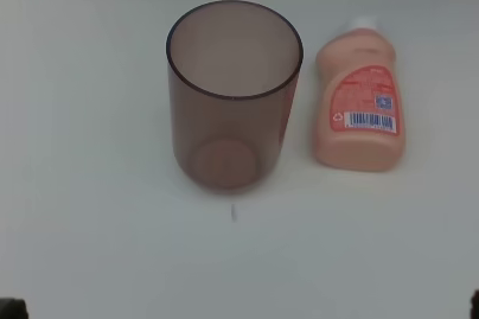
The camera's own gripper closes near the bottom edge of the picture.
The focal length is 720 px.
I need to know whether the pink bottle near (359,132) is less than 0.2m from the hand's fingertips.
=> No.
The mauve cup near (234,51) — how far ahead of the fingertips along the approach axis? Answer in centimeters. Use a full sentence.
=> The gripper's remaining advance to be level with the mauve cup near (234,51) is 26.2cm.
